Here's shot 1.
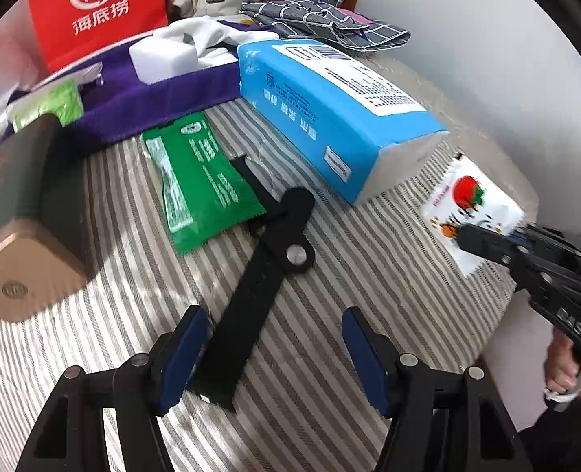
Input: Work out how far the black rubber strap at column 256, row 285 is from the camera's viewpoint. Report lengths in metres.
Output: 0.128 m
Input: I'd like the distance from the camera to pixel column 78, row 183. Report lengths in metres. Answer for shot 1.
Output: 0.131 m
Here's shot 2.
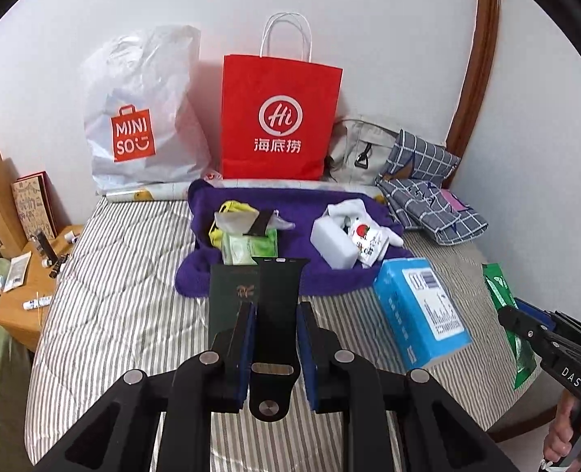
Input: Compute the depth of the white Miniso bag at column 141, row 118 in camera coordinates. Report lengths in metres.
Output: 0.341 m
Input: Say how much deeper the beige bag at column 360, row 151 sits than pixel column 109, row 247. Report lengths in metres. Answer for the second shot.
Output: 0.209 m
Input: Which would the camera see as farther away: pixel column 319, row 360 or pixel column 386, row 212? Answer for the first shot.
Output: pixel column 386, row 212
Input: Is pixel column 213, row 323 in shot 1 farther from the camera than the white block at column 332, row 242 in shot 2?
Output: no
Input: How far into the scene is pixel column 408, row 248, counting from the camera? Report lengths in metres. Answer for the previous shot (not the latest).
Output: 0.159 m
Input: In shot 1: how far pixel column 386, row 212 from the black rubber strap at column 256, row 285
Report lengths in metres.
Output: 0.106 m
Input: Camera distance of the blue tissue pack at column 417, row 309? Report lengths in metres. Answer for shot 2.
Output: 0.280 m
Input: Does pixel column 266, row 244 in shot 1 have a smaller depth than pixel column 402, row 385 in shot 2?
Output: no
